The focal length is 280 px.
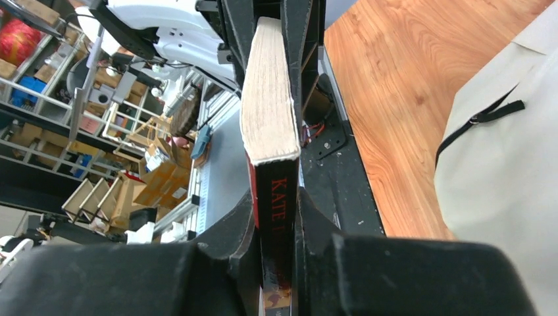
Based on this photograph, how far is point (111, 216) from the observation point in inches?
120.30

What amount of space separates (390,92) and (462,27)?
0.129 meters

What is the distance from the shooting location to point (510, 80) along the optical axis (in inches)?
12.01

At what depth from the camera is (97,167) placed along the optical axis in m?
4.393

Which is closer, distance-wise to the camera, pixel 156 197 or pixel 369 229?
pixel 369 229

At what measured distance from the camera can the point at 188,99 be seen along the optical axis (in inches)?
56.57

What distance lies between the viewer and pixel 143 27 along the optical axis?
416 mm

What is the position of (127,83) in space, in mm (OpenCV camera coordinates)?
(-418, -206, 791)

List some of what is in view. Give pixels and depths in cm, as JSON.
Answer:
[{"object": "bag", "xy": [500, 184], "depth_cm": 26.5}, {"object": "table", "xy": [395, 99], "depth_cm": 44.9}]

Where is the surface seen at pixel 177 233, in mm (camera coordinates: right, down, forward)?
(-278, 218, 797)

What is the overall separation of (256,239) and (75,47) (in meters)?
4.969

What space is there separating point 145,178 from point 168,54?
87.74 inches

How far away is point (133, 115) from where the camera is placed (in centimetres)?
385.8

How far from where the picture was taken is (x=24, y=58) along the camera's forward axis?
3.594 m

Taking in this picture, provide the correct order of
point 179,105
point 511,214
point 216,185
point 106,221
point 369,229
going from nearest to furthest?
1. point 511,214
2. point 369,229
3. point 216,185
4. point 179,105
5. point 106,221

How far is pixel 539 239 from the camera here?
221 mm

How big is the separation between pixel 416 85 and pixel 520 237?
0.265m
